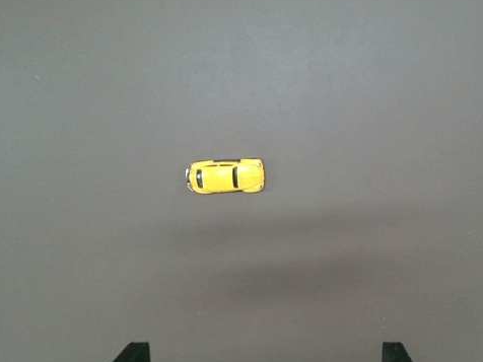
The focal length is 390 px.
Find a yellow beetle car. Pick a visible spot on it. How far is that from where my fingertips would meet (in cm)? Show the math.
Where the fingertips would meet: at (267, 348), depth ≈ 16.4 cm
Yellow beetle car: at (231, 174), depth ≈ 53.6 cm
Ahead = object depth - fingertip depth = 53.6 - 16.4 = 37.2 cm
Right of the fingertips ≈ -7.2 cm
Down from the fingertips ≈ -9.7 cm
Total distance = √(ahead² + right² + down²) = √(37.2² + (-7.2)² + (-9.7)²) = 39.1 cm
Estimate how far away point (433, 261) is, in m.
0.60
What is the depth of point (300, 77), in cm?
54.4
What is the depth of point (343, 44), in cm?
53.7
